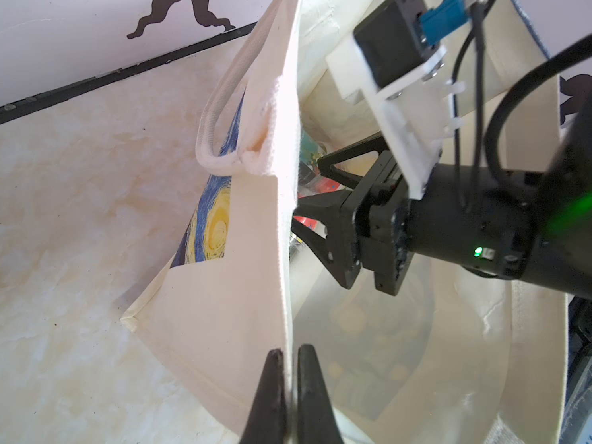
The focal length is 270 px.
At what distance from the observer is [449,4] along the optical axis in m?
0.12

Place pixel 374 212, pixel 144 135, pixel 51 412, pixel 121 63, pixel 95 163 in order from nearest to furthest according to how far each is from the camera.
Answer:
pixel 374 212, pixel 51 412, pixel 95 163, pixel 144 135, pixel 121 63

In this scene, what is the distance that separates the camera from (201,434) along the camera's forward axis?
0.969 feet

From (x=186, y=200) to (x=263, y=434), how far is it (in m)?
0.35

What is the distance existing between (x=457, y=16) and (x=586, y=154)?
0.248ft

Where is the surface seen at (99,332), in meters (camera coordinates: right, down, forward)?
(-0.227, 0.119, 0.299)

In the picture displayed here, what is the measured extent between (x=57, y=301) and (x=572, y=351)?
2.373 feet

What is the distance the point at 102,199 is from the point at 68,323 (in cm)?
14.5

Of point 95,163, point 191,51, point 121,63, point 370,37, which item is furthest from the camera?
point 191,51

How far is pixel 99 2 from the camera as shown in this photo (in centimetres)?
34.8

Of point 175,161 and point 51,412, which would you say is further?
point 175,161

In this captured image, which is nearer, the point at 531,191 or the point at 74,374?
the point at 531,191

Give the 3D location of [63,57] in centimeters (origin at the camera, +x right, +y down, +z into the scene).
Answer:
(-33.7, -22.3, 36.4)

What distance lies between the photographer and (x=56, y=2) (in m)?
0.32

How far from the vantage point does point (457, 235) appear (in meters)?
0.15

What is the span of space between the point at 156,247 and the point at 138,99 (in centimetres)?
22.3

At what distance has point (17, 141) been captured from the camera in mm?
337

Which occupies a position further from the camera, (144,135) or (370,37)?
(144,135)

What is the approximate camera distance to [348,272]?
0.18 meters

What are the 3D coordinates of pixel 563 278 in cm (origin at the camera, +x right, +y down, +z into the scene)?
(13.0, 2.5, 13.5)

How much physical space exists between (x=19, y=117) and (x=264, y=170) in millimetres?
469

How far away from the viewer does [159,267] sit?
0.33 meters

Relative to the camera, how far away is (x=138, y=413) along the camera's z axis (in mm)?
287
